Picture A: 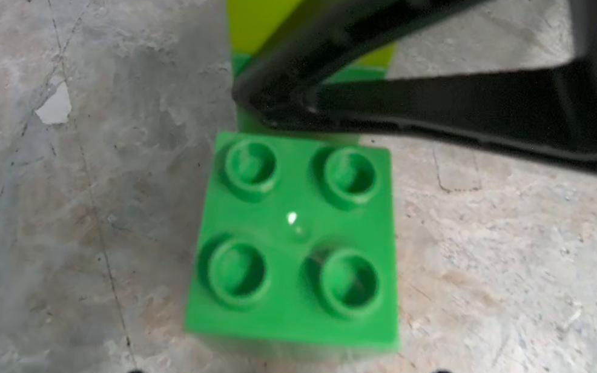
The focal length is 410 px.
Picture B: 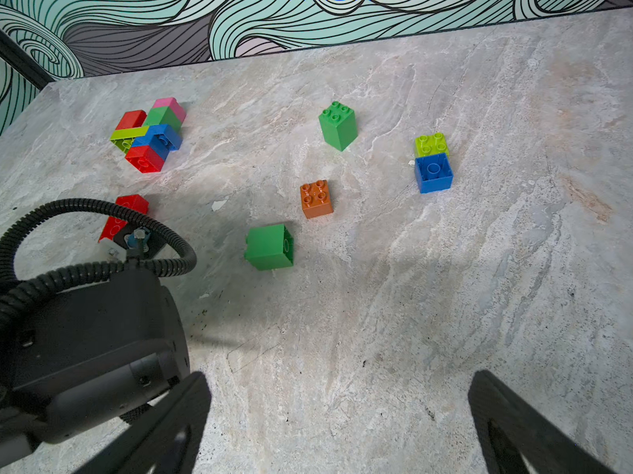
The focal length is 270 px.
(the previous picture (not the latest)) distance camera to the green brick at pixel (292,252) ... 61 millimetres.
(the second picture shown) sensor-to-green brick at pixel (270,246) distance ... 271 millimetres.
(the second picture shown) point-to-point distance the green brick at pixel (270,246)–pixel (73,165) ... 414 millimetres.
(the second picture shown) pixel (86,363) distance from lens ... 119 millimetres.
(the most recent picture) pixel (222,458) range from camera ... 225 millimetres.
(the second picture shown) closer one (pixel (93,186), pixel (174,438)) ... Pixel (174,438).
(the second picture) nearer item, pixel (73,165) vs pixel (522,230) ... Pixel (522,230).
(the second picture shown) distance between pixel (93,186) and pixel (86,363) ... 405 millimetres.
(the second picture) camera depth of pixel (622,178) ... 257 millimetres.
